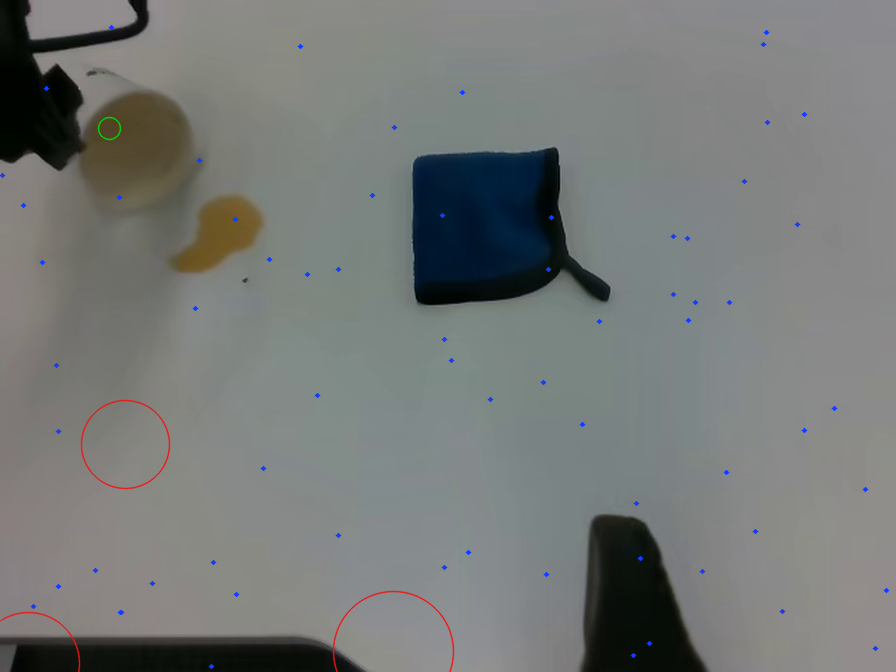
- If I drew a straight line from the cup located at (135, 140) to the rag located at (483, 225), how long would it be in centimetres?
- My estimate is 26.6 centimeters.
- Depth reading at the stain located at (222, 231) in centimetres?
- Maybe 62.0 centimeters.
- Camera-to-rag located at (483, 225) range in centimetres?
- Close to 59.6 centimeters.
